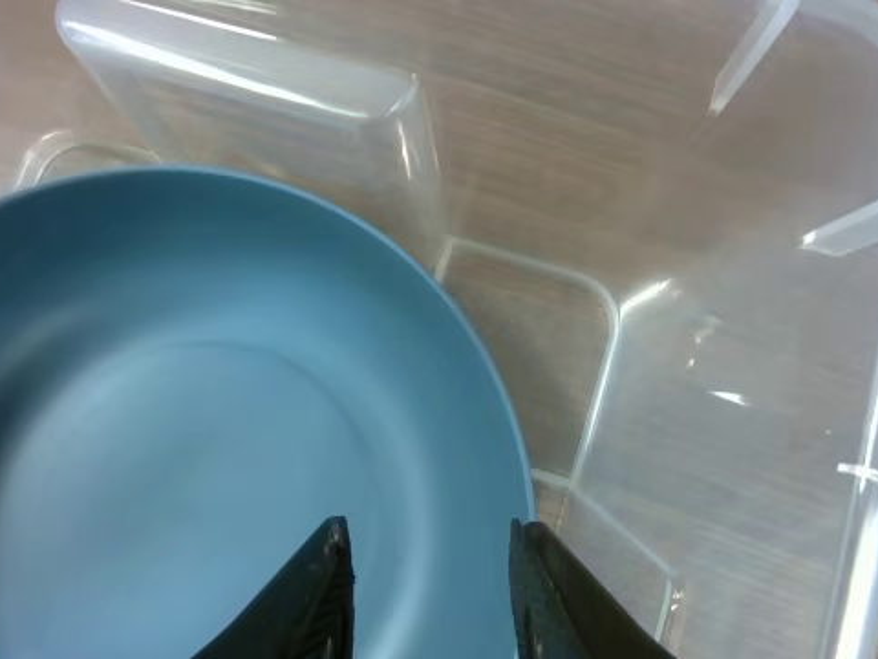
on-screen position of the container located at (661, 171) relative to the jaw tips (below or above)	Above
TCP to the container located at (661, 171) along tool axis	16.9 cm
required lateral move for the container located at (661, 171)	Right
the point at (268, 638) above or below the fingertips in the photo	Below
